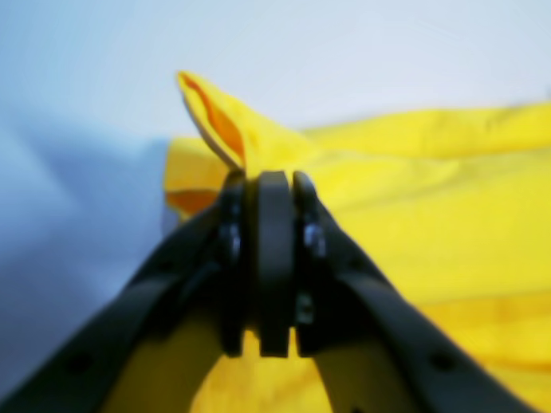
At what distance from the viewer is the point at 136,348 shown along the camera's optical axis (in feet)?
0.212

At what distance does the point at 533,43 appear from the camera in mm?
205

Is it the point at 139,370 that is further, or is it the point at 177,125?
the point at 177,125

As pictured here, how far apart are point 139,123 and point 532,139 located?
186 mm

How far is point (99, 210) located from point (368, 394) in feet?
0.594

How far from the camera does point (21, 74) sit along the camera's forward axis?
0.771 ft

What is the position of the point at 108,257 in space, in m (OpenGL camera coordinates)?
(-0.083, -0.025, -0.214)

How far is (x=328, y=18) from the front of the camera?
21.9cm

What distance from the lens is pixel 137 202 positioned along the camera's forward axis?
0.709 ft

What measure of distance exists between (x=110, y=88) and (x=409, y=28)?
0.155m

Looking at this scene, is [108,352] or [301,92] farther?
[301,92]

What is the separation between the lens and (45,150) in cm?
22.6

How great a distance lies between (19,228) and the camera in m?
0.221

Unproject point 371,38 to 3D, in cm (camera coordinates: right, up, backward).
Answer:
(4.7, 8.3, -21.5)

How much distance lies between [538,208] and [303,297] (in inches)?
5.33

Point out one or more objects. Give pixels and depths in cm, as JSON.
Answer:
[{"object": "shirt", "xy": [541, 220], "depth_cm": 18.2}]

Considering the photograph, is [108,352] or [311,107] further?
[311,107]

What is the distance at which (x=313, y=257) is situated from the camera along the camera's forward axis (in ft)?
0.295
